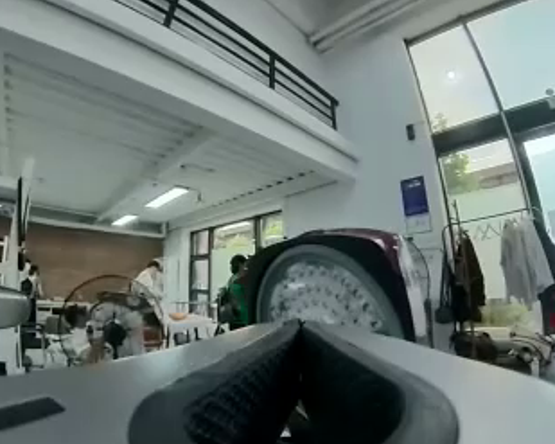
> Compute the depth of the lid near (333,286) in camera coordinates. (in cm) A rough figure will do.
Maybe 30 centimetres.
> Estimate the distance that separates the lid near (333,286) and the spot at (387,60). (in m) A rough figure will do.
It's about 4.27 metres.
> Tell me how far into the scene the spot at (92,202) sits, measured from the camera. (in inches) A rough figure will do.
195 inches, roughly.
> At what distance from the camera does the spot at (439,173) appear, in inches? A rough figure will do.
I'd say 113 inches.
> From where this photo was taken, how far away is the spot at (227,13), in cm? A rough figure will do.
The spot at (227,13) sits about 266 centimetres away.
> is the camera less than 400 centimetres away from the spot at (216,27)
Yep
